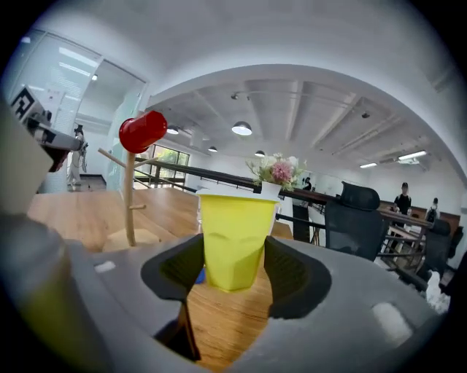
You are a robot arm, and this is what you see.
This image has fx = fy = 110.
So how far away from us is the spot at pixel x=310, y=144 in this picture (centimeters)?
The camera is 530.3 cm from the spot at pixel x=310, y=144.
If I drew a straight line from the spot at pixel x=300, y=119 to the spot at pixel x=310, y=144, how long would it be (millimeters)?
Estimated: 2335 mm.
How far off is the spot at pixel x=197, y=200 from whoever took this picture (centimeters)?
About 76.9 cm.
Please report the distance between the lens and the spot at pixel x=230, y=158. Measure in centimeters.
I'd say 736.8 cm.
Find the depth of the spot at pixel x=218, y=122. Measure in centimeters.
493.7 cm, roughly.
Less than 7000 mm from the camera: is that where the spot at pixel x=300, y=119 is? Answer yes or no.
yes
